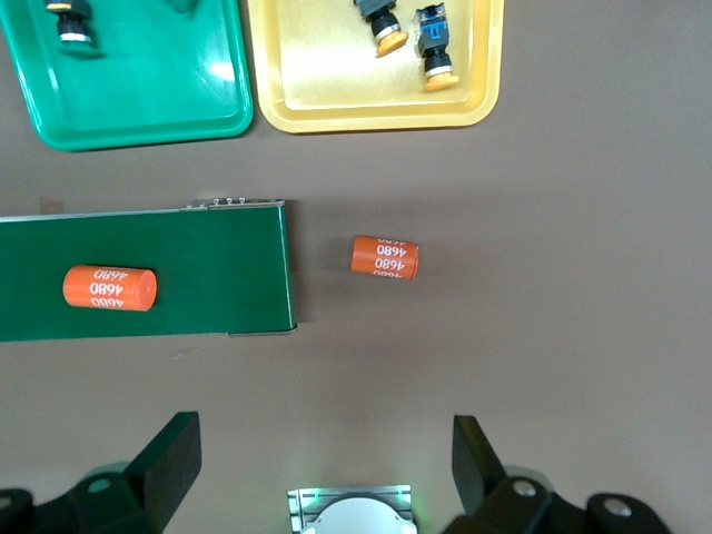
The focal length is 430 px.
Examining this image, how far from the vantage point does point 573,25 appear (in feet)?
1.547

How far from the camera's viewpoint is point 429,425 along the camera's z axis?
64.4 cm

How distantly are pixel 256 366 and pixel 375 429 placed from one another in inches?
7.98

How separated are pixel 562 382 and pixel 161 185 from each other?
60.8 centimetres

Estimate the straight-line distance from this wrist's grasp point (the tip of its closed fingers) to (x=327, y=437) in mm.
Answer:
528

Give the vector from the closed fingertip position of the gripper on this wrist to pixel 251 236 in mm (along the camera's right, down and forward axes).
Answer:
(-109, -96, 319)

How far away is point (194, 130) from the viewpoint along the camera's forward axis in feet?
1.610

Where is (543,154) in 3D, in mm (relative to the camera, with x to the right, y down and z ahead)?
(223, -139, 517)

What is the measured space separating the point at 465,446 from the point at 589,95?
50.4 cm

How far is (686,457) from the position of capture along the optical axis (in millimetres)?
663

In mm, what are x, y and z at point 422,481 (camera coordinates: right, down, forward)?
(101, 337, 680)

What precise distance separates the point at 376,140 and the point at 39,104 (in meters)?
0.386

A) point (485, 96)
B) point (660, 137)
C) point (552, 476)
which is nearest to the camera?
point (485, 96)

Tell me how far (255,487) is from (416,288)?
1.380ft

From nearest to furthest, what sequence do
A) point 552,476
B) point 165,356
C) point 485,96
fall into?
point 485,96 → point 165,356 → point 552,476

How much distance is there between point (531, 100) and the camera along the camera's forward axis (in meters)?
0.497

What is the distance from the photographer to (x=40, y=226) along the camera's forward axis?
0.478 meters

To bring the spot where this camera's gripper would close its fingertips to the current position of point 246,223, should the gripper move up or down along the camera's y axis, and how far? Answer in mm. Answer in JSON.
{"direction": "up", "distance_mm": 111}

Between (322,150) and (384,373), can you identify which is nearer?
(322,150)

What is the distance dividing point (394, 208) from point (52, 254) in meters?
0.402

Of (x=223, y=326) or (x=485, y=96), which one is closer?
(x=485, y=96)

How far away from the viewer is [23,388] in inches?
24.66

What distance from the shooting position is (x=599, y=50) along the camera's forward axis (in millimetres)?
480

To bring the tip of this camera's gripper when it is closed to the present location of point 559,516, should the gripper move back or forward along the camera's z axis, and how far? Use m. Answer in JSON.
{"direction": "back", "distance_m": 0.064}

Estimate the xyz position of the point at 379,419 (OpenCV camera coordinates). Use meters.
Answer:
(0.031, 0.225, 0.642)

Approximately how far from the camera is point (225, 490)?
68.8cm

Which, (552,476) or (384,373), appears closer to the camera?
(384,373)
